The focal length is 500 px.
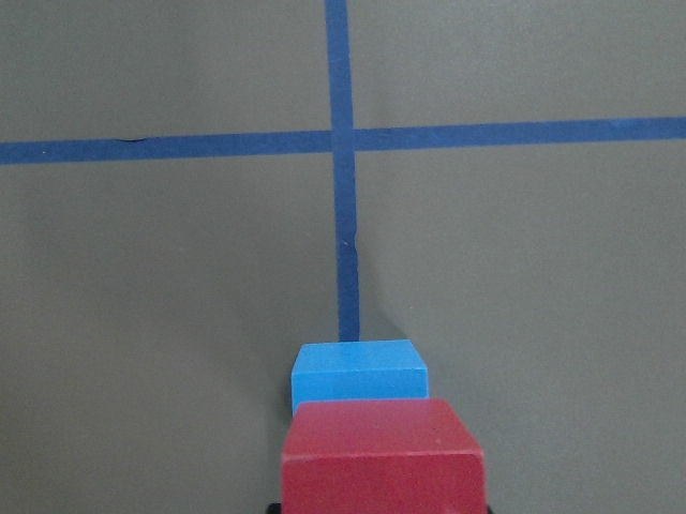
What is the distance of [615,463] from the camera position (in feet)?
0.769

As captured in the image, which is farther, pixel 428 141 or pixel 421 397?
pixel 428 141

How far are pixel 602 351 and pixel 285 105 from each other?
0.186 m

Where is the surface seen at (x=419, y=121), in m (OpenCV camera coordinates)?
(0.035, -0.063, 0.227)

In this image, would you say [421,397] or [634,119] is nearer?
[421,397]

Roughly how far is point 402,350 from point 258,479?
0.314 feet

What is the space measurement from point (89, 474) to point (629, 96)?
12.12 inches

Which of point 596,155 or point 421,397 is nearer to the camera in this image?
point 421,397

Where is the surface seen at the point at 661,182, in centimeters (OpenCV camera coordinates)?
(14.7, -3.5, 22.8)

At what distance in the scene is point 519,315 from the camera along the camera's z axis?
0.759ft

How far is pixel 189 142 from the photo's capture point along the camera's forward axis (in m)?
0.228

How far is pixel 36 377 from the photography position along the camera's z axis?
0.234 m

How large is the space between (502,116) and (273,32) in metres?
0.111

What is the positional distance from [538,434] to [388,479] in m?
0.138

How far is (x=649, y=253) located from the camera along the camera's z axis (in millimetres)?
230

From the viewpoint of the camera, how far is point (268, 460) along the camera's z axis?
9.27 inches

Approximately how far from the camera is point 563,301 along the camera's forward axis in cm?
23.1

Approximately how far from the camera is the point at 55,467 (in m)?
0.236

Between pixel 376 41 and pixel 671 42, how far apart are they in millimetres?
134

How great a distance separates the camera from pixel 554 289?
0.231 meters

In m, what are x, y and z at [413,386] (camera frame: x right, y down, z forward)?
(0.026, 0.047, 0.183)
